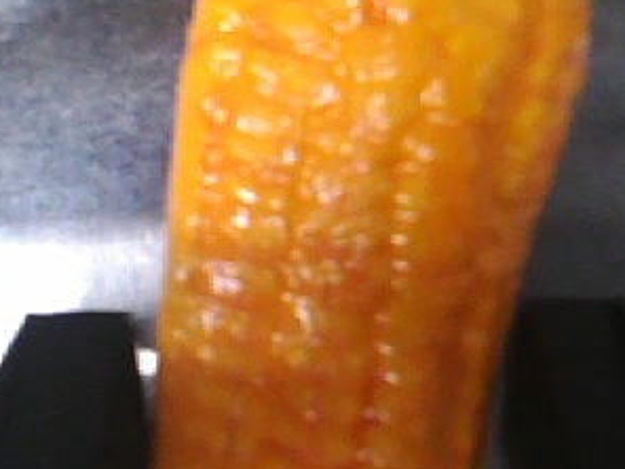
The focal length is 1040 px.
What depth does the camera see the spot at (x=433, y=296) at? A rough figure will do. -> 4 inches
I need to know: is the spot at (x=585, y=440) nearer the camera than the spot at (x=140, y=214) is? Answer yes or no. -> yes
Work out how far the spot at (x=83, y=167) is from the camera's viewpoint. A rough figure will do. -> 6 inches
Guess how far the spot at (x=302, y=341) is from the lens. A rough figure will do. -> 4 inches
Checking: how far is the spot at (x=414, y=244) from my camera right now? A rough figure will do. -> 4 inches
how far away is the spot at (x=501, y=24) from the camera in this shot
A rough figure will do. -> 4 inches
